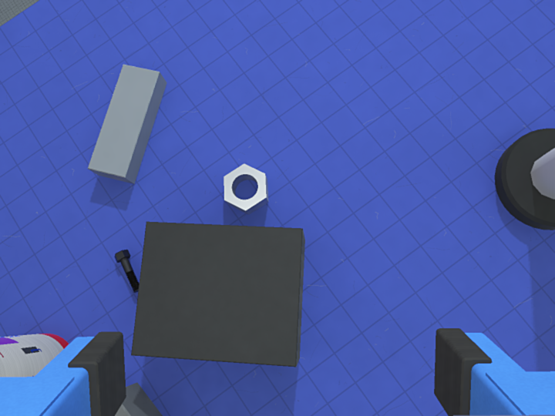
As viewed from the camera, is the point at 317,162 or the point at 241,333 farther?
the point at 317,162

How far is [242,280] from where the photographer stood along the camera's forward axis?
37.9 centimetres

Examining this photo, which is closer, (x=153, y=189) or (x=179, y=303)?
(x=179, y=303)

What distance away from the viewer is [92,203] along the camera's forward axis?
476mm

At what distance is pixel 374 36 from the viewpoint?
1.598ft

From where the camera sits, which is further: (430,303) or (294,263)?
(430,303)

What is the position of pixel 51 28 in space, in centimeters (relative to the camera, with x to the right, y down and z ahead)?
(-24.2, -19.2, 52.0)

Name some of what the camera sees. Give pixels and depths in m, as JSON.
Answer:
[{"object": "nut", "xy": [241, 176], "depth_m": 0.454}, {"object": "block", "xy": [128, 124], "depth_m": 0.463}, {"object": "box", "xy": [220, 293], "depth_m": 0.379}, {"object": "bolt", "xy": [127, 268], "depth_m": 0.449}]

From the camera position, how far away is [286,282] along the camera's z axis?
1.235 ft

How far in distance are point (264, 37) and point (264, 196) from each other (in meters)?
0.173

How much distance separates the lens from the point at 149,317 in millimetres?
380

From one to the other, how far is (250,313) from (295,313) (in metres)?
0.034

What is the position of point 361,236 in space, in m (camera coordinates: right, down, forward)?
(0.077, 0.026, 0.447)

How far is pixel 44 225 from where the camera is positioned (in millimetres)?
475

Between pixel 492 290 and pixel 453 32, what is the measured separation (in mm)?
252

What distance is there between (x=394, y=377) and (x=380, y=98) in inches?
10.18

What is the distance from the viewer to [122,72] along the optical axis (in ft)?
1.557

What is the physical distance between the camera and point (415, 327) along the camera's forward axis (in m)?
0.427
